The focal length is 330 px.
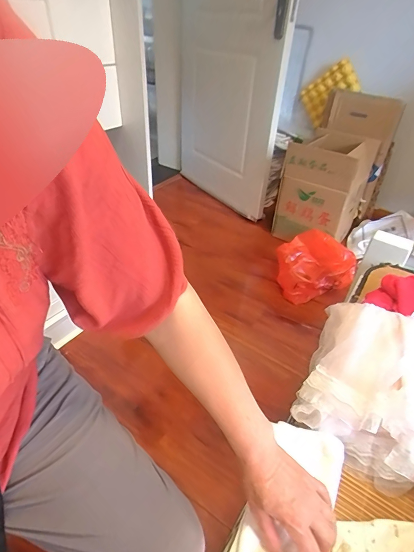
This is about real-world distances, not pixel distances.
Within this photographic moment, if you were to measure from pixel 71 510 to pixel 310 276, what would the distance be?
3.643ft

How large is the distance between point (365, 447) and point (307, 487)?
0.464ft

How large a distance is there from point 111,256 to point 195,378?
0.579ft

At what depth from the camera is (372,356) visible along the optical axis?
51.6 centimetres

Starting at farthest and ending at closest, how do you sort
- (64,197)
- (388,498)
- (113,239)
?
(388,498), (113,239), (64,197)

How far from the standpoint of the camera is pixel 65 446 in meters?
0.387

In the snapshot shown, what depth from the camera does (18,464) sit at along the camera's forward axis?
1.195ft

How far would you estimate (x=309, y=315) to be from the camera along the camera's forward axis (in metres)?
1.369

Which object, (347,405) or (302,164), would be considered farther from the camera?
(302,164)

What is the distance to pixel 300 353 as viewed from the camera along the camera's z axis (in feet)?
3.774

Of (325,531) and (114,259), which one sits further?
(325,531)

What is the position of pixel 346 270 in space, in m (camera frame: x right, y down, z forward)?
(0.552, -0.022, 1.317)

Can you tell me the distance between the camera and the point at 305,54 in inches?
76.36

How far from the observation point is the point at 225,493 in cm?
82.4

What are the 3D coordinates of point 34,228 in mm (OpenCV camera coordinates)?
(-123, -34, 238)

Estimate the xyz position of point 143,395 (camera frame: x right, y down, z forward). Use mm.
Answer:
(-197, 367, 1025)

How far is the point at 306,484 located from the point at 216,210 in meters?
1.794

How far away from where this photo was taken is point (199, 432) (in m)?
0.945

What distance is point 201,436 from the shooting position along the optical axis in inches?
36.90

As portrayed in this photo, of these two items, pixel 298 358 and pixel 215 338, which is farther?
pixel 298 358

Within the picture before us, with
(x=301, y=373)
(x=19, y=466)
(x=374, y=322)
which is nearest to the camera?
(x=19, y=466)

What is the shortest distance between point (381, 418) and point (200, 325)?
0.287 metres

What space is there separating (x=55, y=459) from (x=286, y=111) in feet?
6.966
